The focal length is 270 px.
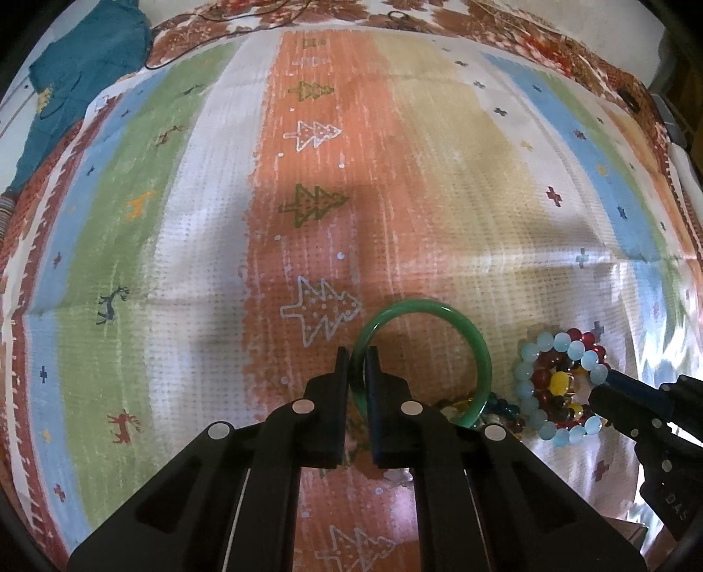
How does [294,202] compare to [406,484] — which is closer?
[406,484]

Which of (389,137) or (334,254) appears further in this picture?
(389,137)

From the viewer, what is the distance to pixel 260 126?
0.176 m

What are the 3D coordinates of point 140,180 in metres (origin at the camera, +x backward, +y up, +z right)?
(-0.158, 0.092, -0.181)

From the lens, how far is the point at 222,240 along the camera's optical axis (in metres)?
0.145

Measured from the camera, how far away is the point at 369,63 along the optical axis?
21.9 cm

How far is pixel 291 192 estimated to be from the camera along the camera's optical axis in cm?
15.8

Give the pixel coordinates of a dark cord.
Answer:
[211, 40]

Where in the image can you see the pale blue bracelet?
(545, 341)

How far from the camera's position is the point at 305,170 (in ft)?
0.538

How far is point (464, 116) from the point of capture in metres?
0.195

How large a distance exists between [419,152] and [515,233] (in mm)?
89

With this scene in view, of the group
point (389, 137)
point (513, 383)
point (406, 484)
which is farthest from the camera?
point (389, 137)

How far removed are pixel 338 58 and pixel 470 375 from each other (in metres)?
0.329

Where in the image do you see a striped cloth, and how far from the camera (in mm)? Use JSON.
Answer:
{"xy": [308, 175], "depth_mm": 163}

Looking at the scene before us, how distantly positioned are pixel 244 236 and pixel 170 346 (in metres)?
0.077

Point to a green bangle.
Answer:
(465, 328)

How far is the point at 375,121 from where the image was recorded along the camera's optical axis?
18.4cm

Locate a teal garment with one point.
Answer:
(75,83)

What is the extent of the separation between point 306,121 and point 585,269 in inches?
9.62

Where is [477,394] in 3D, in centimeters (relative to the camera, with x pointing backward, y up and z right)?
(-12.2, -5.4, 6.2)

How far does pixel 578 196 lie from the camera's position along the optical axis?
17.4cm
